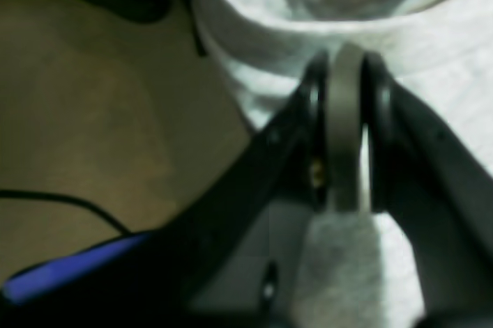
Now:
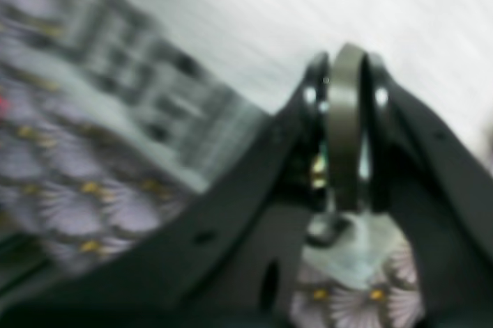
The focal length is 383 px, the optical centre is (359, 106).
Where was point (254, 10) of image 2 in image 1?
out of view
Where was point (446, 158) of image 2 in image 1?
on the gripper
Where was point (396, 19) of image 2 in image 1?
out of view
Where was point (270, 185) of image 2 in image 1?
on the gripper
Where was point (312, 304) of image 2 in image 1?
out of view
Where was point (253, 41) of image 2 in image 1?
out of view
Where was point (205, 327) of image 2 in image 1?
on the gripper
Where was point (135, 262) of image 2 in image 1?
on the gripper
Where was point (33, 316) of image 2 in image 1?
on the gripper
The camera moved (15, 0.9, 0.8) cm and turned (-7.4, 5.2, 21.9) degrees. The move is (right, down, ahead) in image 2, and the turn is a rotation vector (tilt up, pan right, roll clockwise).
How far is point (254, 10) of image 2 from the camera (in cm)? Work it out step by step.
Match in image 1: out of view, so can't triangulate
Depth ~ 17.8 cm
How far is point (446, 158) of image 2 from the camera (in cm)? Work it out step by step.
Match in image 1: it moves with the camera, so can't triangulate
Depth ~ 7.5 cm
